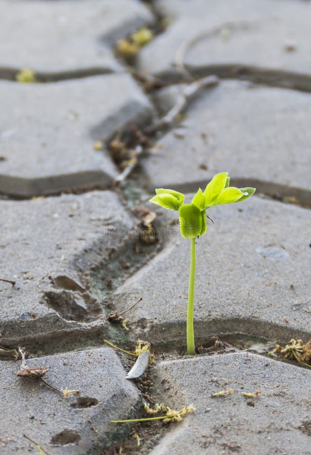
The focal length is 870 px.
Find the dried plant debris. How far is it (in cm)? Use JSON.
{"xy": [164, 418], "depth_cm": 42.4}
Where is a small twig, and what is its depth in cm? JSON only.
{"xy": [196, 40], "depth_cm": 84.3}
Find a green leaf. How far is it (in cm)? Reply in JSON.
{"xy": [190, 221], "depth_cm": 42.1}
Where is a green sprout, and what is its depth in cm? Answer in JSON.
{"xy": [198, 224], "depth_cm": 42.2}
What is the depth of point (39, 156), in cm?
63.5
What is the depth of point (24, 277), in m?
0.505
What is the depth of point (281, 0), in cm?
96.8
